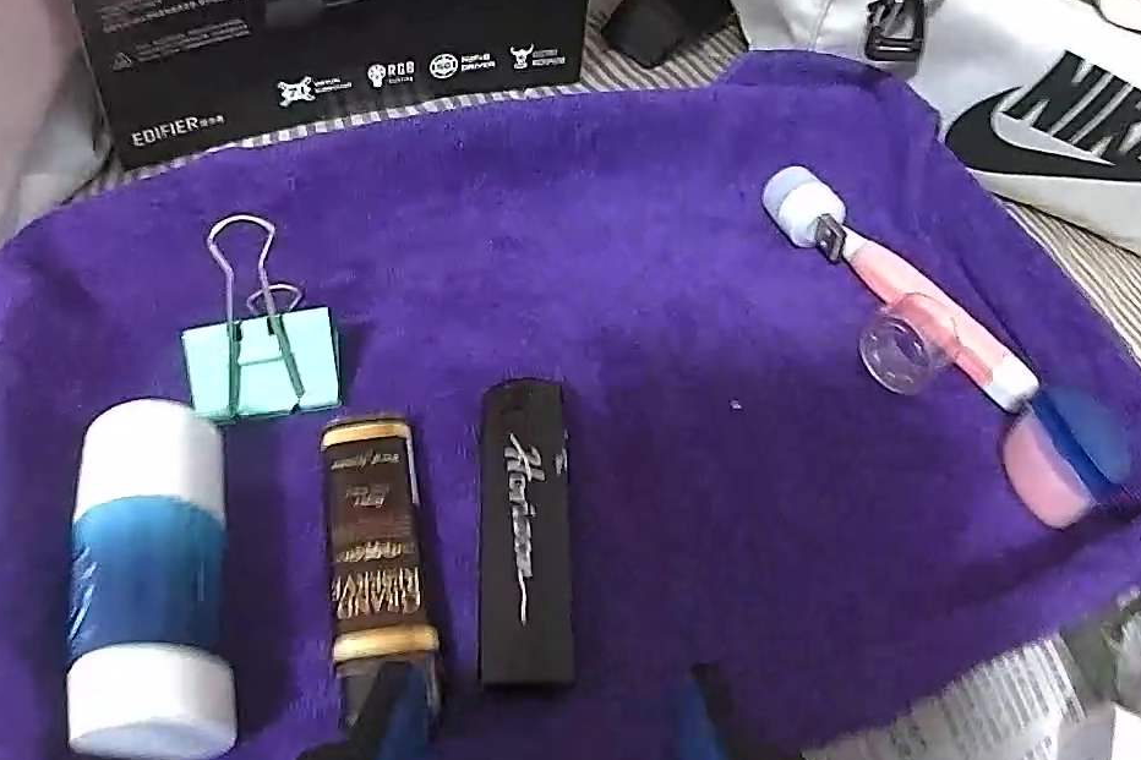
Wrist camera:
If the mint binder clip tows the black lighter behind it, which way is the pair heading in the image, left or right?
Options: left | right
left
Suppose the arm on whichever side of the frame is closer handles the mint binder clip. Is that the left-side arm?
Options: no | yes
yes
